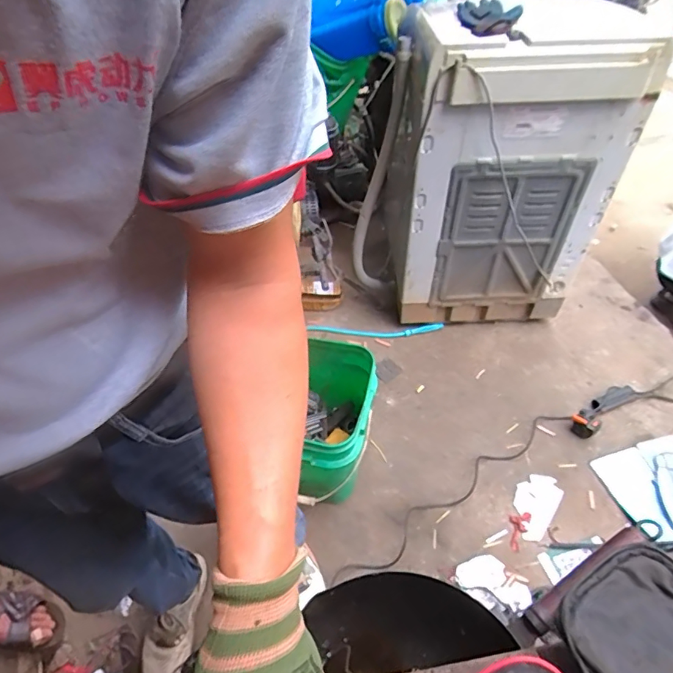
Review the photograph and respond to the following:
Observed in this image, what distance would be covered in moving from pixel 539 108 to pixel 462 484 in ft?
3.187

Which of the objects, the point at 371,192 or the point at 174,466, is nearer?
the point at 174,466

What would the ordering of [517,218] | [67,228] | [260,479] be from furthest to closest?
[517,218] → [260,479] → [67,228]

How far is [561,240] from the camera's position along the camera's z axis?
1.369m

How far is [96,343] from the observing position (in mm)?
361

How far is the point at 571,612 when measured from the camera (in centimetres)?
33.3

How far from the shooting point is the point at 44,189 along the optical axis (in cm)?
23.3

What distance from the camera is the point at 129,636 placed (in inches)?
42.10

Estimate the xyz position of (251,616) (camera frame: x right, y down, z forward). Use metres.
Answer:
(-0.052, 0.172, 0.290)

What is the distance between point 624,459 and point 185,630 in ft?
3.993

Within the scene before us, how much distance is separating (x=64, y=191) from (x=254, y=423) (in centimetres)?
17.4

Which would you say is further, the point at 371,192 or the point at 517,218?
the point at 371,192

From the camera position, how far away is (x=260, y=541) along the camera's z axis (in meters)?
0.307

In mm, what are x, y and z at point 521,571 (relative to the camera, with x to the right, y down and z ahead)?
(451, 572, 1153)

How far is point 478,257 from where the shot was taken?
56.37 inches

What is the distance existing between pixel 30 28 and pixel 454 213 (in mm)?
1257

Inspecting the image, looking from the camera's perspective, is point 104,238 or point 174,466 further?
point 174,466

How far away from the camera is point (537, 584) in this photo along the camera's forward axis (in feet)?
3.708

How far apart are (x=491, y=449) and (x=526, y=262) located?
567 millimetres

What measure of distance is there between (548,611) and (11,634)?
109.5cm

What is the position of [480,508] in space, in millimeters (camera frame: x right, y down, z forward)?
(380, 454, 1251)

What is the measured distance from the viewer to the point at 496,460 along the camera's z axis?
4.400 feet

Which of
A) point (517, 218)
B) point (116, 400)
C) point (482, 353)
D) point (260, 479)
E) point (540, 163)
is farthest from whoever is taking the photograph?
point (482, 353)
